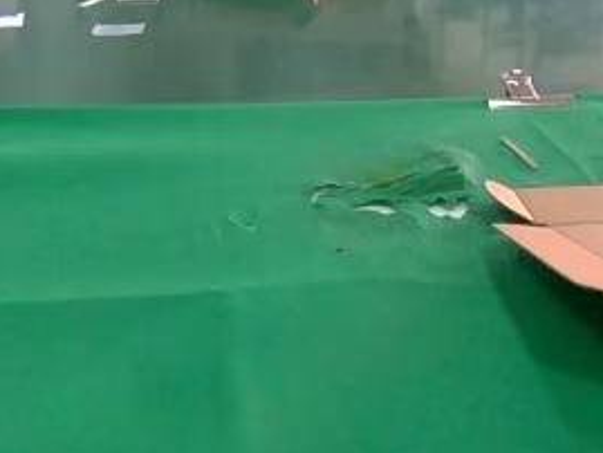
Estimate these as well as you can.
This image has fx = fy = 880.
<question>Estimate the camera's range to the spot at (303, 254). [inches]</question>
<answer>I'd estimate 21.9 in.</answer>
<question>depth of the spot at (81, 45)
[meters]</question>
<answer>3.091 m.</answer>
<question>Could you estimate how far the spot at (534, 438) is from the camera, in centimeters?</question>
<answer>Roughly 42.0 cm.</answer>
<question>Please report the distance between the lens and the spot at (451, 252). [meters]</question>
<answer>It's 0.563 m away.</answer>
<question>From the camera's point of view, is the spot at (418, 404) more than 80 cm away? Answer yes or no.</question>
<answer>no</answer>
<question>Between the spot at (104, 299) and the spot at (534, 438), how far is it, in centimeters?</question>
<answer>About 24.7 cm apart.</answer>
